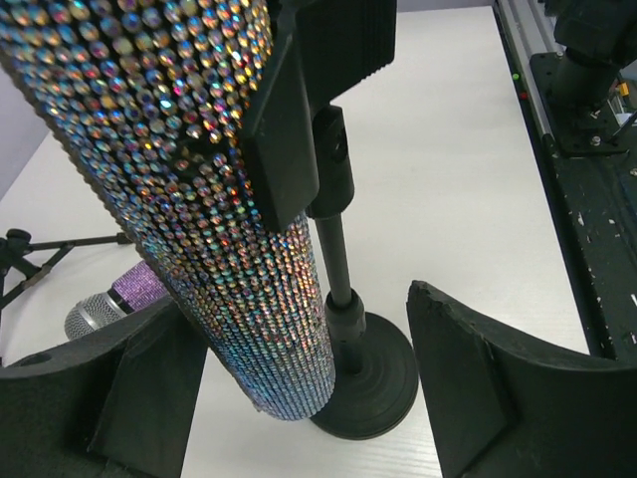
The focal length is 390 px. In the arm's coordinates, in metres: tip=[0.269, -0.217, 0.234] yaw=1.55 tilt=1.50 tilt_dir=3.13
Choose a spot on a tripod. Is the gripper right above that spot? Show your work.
Tripod: pixel (16, 246)
Going straight down, the gripper lands at: (355, 410)
Error right in the image: about -0.332 m
Error up in the image: about 0.157 m
Image right, in the arm's axes = (cos(yaw), sin(yaw)) = (cos(1.55), sin(1.55)) = (0.021, 1.000)
Image up, in the arm's axes = (-sin(yaw), cos(yaw)) = (-1.000, 0.021)
Move = error right * image right + error up * image up = -0.332 * (0.021, 1.000) + 0.157 * (-1.000, 0.021) = (-0.164, -0.329) m
New position = tip + move = (0.269, -0.217) + (-0.164, -0.329) = (0.105, -0.546) m
Length of the move = sqrt((-0.164)^2 + (-0.329)^2) = 0.368 m
Lined up (within 0.02 m)? 0.368 >= 0.02, so no
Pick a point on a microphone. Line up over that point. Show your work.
Microphone: pixel (137, 289)
Going straight down, the gripper lands at: (355, 410)
Error right in the image: about -0.201 m
Error up in the image: about 0.112 m
Image right, in the arm's axes = (cos(yaw), sin(yaw)) = (cos(1.55), sin(1.55)) = (0.021, 1.000)
Image up, in the arm's axes = (-sin(yaw), cos(yaw)) = (-1.000, 0.021)
Move = error right * image right + error up * image up = -0.201 * (0.021, 1.000) + 0.112 * (-1.000, 0.021) = (-0.116, -0.199) m
New position = tip + move = (0.269, -0.217) + (-0.116, -0.199) = (0.153, -0.416) m
Length of the move = sqrt((-0.116)^2 + (-0.199)^2) = 0.230 m
Lined up before moving (within 0.02 m)? 0.230 >= 0.02, so no
